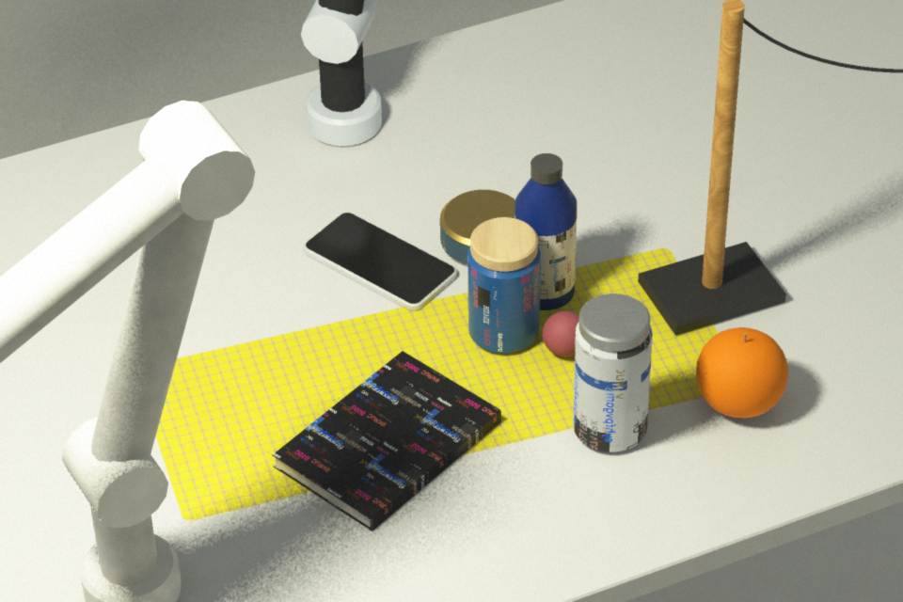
The distance from the camera to point [643, 353] comes out to 2.23 m.
As far as I can tell, the ball at [561, 333] is 2.36 m from the camera.
The depth of the phone at [380, 261] is 2.48 m.
Between point [176, 234] and point [10, 109], the one that comes first in depth is point [176, 234].
As far as I can tell, the bottle at [551, 228] is 2.37 m from the camera.
Measured in 3D, the distance from point [176, 234] to the ball at [561, 333] is 0.54 m.
